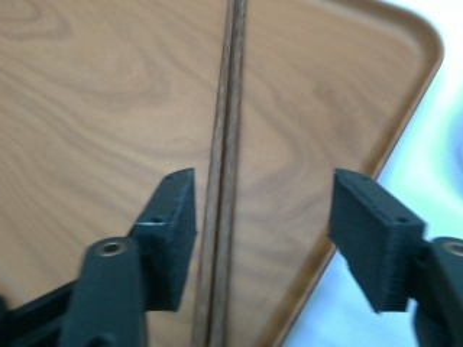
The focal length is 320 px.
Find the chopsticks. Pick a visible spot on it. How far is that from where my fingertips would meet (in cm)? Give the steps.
Where the fingertips would meet: at (261, 191), depth ≈ 11.2 cm
Chopsticks: at (227, 109), depth ≈ 18.4 cm
Forward = object depth - fingertip depth = 18.4 - 11.2 = 7.2 cm
Right of the fingertips ≈ -1.4 cm
Down from the fingertips ≈ -4.4 cm
Distance = sqrt(forward^2 + right^2 + down^2) = sqrt(7.2^2 + (-1.4)^2 + (-4.4)^2) = 8.6 cm
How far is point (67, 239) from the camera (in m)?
0.159
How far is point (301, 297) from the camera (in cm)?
12.9
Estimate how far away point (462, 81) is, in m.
0.183
